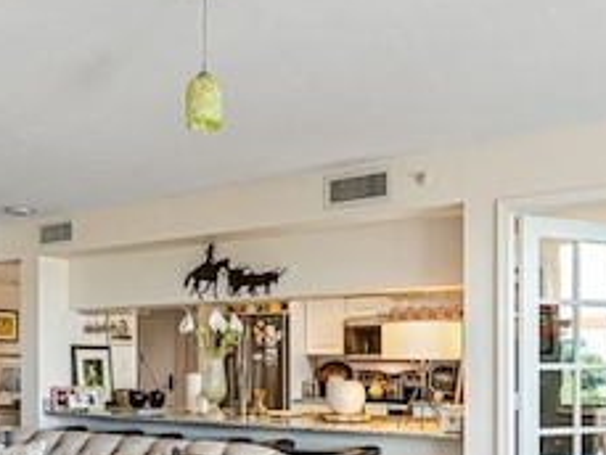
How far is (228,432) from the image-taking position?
4.81m

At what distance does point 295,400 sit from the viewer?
627 cm

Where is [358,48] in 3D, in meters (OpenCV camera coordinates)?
(0.18, -0.64, 2.91)

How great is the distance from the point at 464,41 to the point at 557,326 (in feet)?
6.26

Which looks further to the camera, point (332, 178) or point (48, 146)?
point (332, 178)

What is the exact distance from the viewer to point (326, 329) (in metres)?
6.34

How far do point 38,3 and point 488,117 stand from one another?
88.2 inches

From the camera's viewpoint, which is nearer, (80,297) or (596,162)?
(596,162)

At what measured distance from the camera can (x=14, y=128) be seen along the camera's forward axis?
353 cm

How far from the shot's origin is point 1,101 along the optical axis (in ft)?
10.5

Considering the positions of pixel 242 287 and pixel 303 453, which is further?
pixel 242 287

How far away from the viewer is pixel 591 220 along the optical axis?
4.52m

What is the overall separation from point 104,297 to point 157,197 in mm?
1153

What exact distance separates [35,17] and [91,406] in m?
3.85

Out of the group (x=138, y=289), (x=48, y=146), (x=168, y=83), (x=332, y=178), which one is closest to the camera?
(x=168, y=83)

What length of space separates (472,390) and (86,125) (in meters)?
2.47

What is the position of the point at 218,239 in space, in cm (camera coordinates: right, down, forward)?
(-64, 11, 521)

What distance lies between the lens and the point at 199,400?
5140mm

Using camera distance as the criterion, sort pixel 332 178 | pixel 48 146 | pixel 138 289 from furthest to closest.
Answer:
1. pixel 138 289
2. pixel 332 178
3. pixel 48 146

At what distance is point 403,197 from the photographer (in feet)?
14.3

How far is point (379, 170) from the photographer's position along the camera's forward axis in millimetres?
4420

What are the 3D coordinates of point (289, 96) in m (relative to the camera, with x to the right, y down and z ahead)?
(-0.09, -0.55, 3.33)

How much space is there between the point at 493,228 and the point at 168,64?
2046 millimetres
